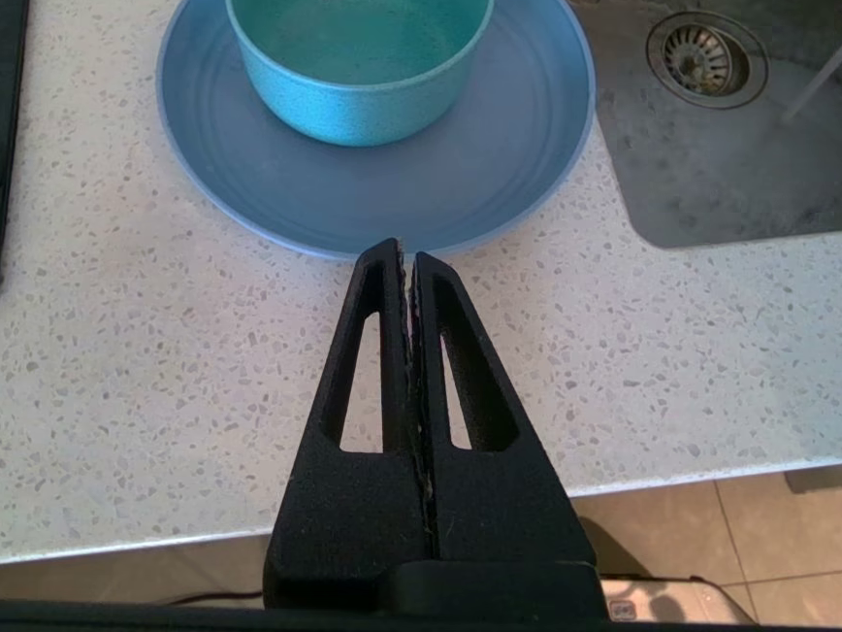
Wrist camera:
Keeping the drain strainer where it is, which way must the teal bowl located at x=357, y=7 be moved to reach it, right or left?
right
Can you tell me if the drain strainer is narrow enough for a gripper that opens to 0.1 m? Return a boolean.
true
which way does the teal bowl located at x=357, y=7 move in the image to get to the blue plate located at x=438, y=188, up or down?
down
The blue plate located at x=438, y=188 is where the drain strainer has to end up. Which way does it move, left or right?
left
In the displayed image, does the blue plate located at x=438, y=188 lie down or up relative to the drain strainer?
down
